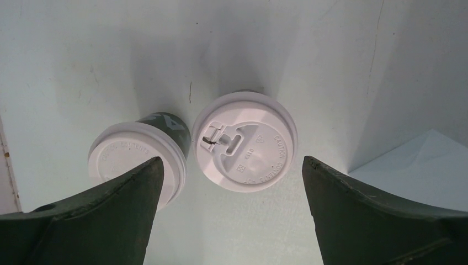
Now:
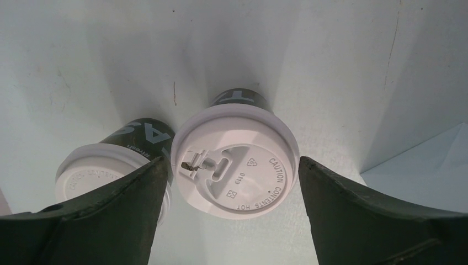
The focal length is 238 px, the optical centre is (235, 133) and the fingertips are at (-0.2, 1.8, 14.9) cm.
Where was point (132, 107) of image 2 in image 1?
[151, 103]
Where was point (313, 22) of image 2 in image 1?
[310, 39]
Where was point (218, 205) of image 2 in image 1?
[228, 178]
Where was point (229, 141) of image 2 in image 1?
[244, 119]
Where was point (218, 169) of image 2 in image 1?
[231, 144]
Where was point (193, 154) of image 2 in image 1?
[213, 129]
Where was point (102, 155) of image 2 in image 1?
[134, 131]
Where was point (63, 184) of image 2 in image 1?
[97, 155]
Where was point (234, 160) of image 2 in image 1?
[245, 137]
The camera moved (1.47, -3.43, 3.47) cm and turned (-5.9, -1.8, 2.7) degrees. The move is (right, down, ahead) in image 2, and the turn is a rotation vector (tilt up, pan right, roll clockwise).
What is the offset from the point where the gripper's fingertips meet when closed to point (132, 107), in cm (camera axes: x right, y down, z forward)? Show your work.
Same point in image 1: (151, 103)
Lens distortion: small
Without the rotation = (151, 103) rotated by (5.9, 1.8, -2.7) degrees = (156, 82)
Disparity in y = 82 - 107 = -25 px
Pixels from centre = 82 - 133 = -51 px
Depth = (focal length * move down - pixels from centre * move ahead) / disparity = (238 * (-3.43) - (-51) * 3.47) / (-25) = (-816.34 - (-176.97)) / (-25) = -639.37 / (-25) = 25.6 cm
Right of the camera = (x - centre x) * depth / focal length = (132 - 235) * 25.6 / 238 = -11.1 cm
Down from the camera = (y - centre y) * depth / focal length = (107 - 133) * 25.6 / 238 = -2.8 cm
From the fingertips = (right, down, depth) - fingertips = (-11.1, -2.8, 25.6) - (-0.2, 1.8, 14.9) = (-10.9, -4.6, 10.7) cm
Between the fingers? no
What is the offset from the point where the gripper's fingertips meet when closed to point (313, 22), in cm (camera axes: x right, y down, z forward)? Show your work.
Same point in image 1: (310, 39)
Lens distortion: small
Without the rotation = (310, 39) rotated by (5.9, 1.8, -2.7) degrees = (317, 4)
Disparity in y = 4 - 22 = -18 px
Pixels from centre = 4 - 133 = -129 px
Depth = (focal length * move down - pixels from centre * move ahead) / disparity = (238 * (-3.43) - (-129) * 3.47) / (-18) = (-816.34 - (-447.63)) / (-18) = -368.71 / (-18) = 20.5 cm
Right of the camera = (x - centre x) * depth / focal length = (313 - 235) * 20.5 / 238 = 6.7 cm
Down from the camera = (y - centre y) * depth / focal length = (22 - 133) * 20.5 / 238 = -9.6 cm
From the fingertips = (right, down, depth) - fingertips = (6.7, -9.6, 20.5) - (-0.2, 1.8, 14.9) = (6.9, -11.4, 5.6) cm
Between the fingers? no
